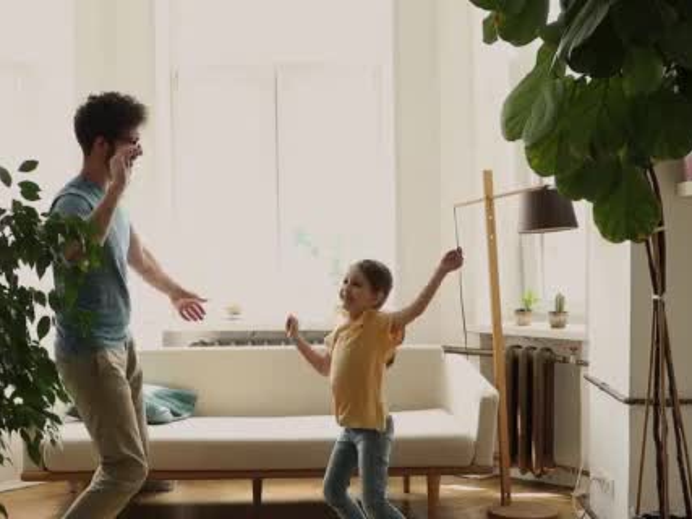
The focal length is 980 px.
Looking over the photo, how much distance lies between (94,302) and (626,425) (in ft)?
5.78

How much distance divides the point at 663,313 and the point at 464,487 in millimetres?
1968

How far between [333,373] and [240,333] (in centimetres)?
192

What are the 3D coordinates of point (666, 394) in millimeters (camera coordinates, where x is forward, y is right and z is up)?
(3186, 1021, -431)

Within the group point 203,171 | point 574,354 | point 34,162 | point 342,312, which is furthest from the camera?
point 203,171

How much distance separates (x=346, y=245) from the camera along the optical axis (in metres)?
5.48

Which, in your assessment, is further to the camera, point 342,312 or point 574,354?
point 574,354

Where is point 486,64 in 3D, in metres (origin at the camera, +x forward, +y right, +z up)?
(4.99, 0.71, 0.98)

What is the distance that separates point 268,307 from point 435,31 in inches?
67.9

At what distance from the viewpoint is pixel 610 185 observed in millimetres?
2102

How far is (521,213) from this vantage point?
3.96 m

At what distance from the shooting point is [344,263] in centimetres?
546

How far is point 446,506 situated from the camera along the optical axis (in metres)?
4.18

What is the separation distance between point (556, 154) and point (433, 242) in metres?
3.02

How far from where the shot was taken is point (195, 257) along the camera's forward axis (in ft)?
17.9

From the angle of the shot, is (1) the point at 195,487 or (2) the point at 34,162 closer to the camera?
(2) the point at 34,162

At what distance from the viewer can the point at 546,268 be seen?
4902mm

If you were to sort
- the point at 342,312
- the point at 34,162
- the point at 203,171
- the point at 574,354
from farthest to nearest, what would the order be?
the point at 203,171
the point at 574,354
the point at 342,312
the point at 34,162

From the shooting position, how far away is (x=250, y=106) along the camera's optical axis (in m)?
5.46

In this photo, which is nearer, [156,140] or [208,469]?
[208,469]

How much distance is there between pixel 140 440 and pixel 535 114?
1.59m

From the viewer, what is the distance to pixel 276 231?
5.47m

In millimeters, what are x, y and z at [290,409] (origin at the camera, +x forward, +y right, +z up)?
(4407, -248, -673)
